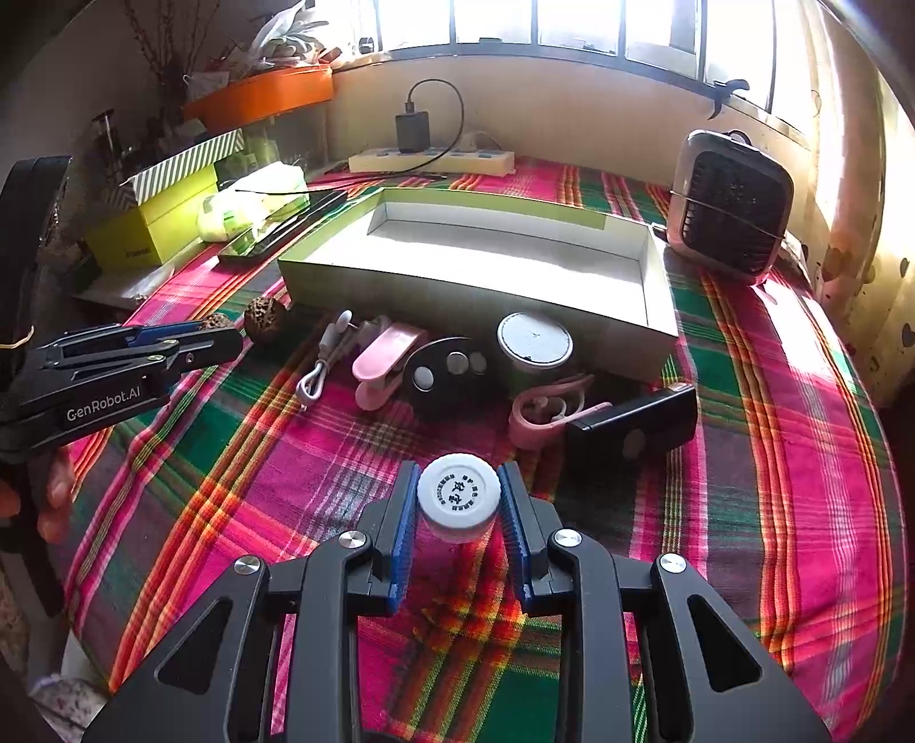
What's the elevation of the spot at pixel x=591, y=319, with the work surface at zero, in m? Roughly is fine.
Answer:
about 0.03 meters
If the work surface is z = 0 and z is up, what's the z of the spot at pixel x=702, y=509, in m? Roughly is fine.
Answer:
about 0.00 meters
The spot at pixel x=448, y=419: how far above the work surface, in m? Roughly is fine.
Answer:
about 0.00 meters
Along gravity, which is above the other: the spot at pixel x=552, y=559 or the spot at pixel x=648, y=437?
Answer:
the spot at pixel x=552, y=559
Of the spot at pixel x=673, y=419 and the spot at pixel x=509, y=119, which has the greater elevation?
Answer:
the spot at pixel x=509, y=119
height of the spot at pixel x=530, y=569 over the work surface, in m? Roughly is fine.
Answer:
about 0.05 meters
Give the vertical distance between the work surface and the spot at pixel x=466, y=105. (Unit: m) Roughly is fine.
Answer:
about 0.10 meters
